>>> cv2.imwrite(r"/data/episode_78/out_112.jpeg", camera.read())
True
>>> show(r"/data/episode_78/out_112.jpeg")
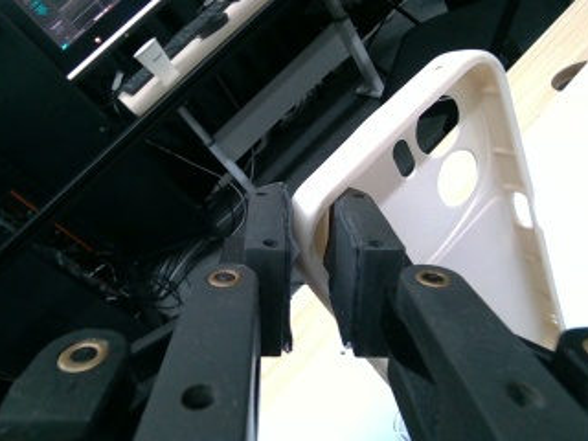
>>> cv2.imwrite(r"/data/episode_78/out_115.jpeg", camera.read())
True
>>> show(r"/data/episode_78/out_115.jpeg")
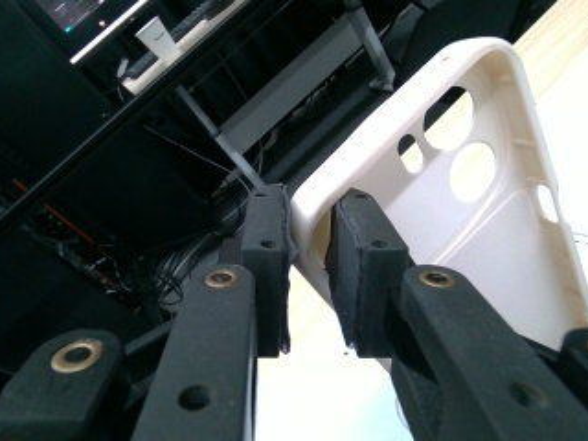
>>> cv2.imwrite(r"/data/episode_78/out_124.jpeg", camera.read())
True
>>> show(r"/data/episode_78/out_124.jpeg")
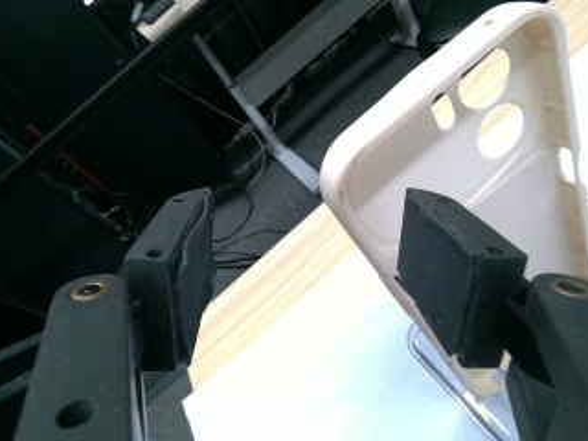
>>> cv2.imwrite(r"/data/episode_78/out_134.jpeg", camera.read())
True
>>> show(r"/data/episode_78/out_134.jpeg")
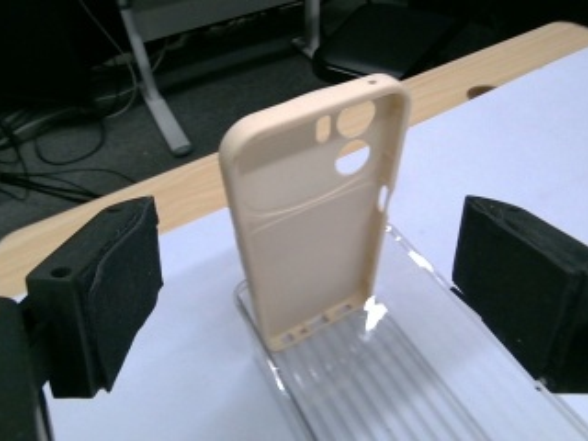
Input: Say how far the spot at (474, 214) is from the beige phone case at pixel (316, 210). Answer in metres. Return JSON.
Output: {"result_m": 0.10}
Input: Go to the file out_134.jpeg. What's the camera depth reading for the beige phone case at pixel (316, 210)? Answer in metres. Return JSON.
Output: {"result_m": 0.19}
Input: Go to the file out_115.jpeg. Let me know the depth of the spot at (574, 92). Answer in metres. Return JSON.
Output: {"result_m": 0.31}
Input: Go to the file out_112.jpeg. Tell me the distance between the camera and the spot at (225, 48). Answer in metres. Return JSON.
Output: {"result_m": 0.89}
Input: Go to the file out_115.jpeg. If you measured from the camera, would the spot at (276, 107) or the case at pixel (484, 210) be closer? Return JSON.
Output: {"result": "case at pixel (484, 210)"}
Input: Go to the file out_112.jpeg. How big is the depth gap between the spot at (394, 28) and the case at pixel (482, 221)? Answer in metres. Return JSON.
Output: {"result_m": 1.92}
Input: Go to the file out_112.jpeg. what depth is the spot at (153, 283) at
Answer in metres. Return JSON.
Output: {"result_m": 1.77}
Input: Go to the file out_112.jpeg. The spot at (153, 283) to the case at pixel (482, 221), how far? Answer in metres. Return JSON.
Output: {"result_m": 1.80}
